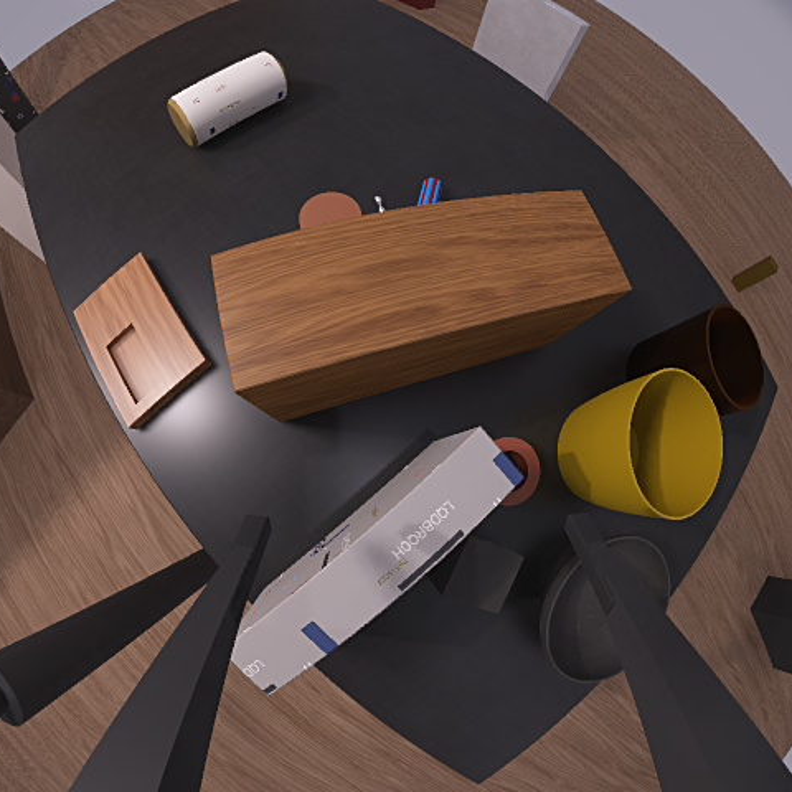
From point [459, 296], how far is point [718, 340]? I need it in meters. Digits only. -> 0.29
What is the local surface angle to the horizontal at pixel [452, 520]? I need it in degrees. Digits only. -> 0
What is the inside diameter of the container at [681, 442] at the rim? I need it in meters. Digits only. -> 0.10
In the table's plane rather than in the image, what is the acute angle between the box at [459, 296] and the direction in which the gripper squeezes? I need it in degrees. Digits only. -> 18
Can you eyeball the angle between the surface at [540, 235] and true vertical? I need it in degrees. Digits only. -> 90
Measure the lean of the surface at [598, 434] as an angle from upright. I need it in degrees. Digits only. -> 2
